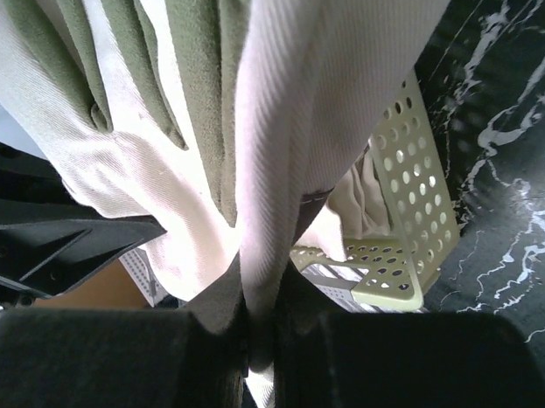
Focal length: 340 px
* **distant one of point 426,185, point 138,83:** point 426,185
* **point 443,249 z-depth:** 25.4cm
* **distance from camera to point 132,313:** 3.3cm
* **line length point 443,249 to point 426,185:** 5.1cm
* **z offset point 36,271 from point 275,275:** 9.2cm
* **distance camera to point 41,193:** 17.2cm
